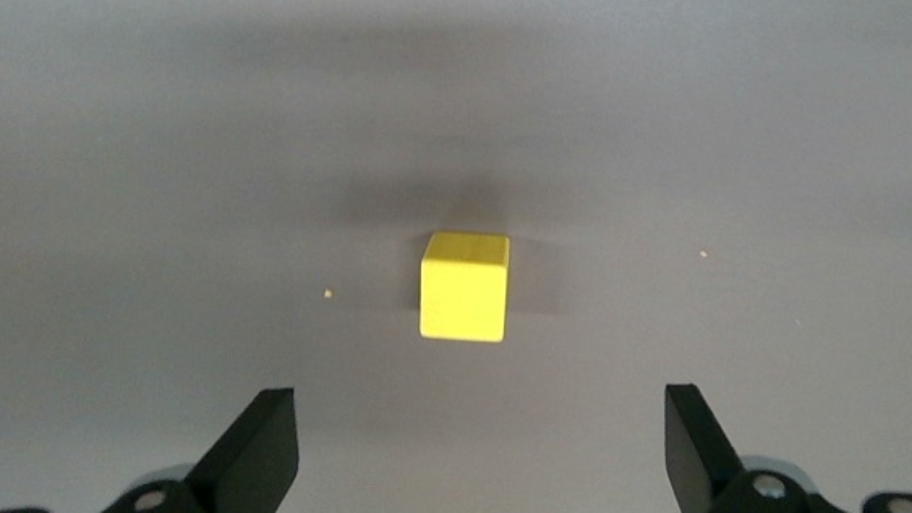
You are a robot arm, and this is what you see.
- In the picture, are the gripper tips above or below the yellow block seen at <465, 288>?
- below
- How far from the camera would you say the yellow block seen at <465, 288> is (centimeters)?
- ~36.3 cm
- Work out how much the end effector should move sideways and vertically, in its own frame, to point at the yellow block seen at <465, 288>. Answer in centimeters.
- left: 2.0 cm, then down: 3.3 cm
